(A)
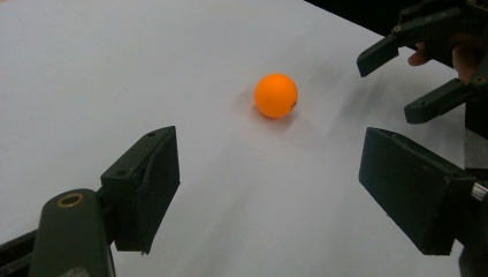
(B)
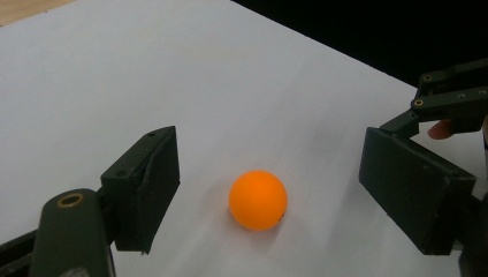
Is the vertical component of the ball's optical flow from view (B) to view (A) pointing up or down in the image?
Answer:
Up.
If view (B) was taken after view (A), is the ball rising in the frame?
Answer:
No.
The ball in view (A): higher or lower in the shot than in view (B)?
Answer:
Higher.
